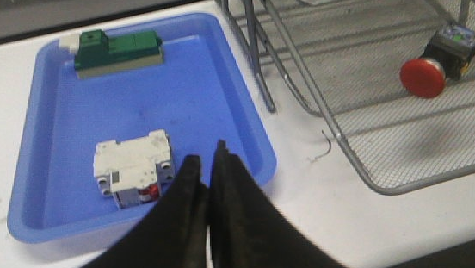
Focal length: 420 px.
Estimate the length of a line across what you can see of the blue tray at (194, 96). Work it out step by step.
Physical size ~ 25.6 cm
Edges: (20, 148), (248, 95)
Size in the image = sqrt((248 - 20)**2 + (148 - 95)**2) = 234 px
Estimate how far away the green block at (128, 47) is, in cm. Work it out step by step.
Physical size ~ 11.5 cm
Edges: (75, 56), (161, 43)
Size in the image = sqrt((161 - 75)**2 + (56 - 43)**2) = 87 px
Distance from the camera = focal length * physical size / size in the image = 420 * 11.5 / 87 = 55.5 cm
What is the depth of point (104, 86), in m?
0.57
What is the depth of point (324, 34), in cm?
59.1
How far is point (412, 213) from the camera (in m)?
0.39
